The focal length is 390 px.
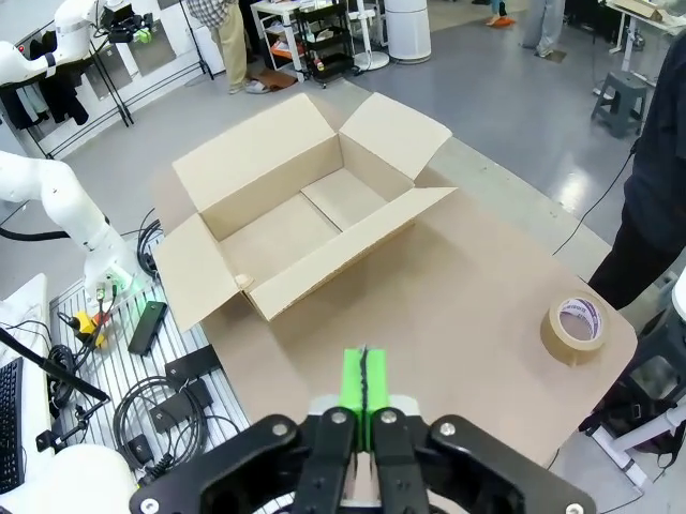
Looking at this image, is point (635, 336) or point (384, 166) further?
point (384, 166)

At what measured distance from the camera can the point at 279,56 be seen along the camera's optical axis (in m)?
3.229

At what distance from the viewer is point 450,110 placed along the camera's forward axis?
251.1 cm

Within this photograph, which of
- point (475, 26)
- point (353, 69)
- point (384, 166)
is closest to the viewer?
point (384, 166)

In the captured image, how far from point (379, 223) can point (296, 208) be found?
278 mm

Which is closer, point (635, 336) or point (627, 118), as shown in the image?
point (635, 336)

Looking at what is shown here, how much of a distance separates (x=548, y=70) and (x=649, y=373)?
279.8 cm

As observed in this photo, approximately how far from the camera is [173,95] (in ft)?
11.698

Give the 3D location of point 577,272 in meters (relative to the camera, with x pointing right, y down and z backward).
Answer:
(1.108, 0.032, -1.591)

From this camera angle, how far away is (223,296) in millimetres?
581

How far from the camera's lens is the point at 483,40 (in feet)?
10.720

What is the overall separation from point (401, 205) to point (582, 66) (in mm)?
3559

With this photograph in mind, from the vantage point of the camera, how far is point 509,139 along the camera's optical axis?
7.316ft

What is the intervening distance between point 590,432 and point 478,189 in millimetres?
1371

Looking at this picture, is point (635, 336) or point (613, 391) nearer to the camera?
point (635, 336)

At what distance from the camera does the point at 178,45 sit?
3.378 meters

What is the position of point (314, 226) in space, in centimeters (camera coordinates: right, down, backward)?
(-6.0, -8.1, -78.8)

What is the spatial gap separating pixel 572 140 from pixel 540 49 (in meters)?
1.505

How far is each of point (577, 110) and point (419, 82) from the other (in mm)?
1280

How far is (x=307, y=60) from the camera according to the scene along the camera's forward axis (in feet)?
9.755

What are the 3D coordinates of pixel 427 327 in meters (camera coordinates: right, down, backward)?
(0.136, 0.100, -0.611)

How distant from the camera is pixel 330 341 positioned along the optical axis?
2.057 ft

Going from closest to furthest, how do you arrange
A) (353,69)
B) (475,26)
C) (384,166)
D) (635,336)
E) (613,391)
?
(635,336), (384,166), (613,391), (353,69), (475,26)
